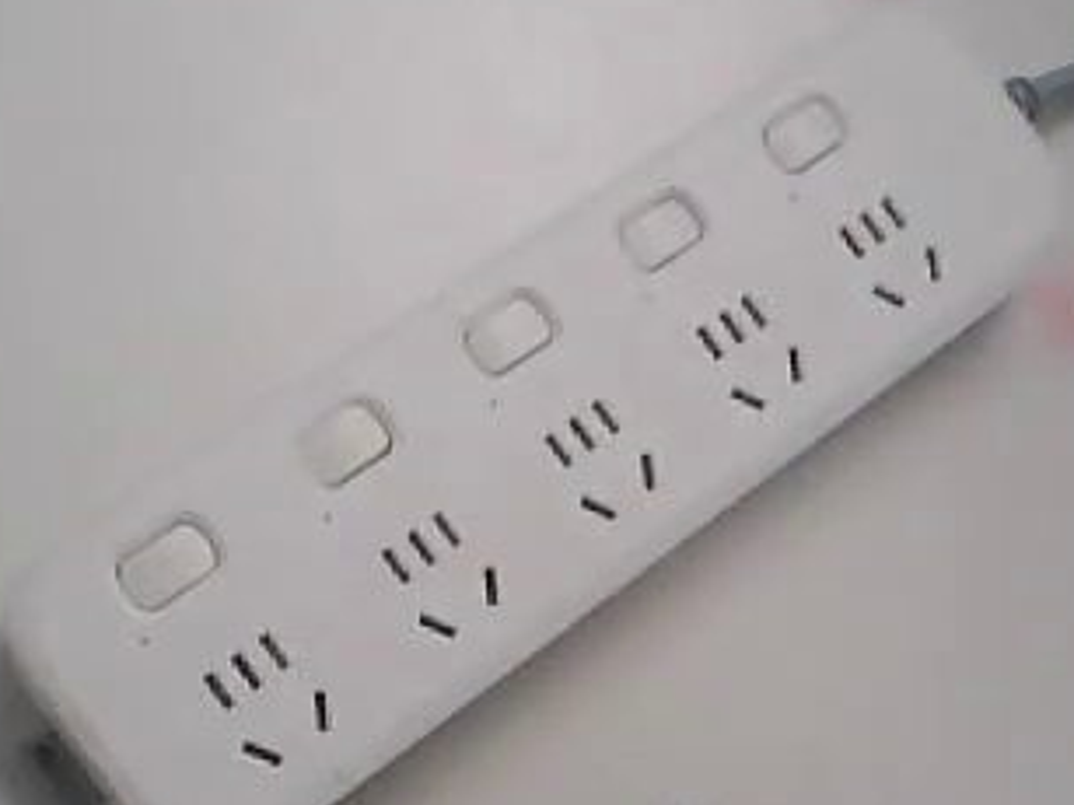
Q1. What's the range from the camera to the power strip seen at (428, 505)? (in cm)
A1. 34.3cm

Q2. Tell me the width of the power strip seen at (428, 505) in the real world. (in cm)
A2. 7.0cm

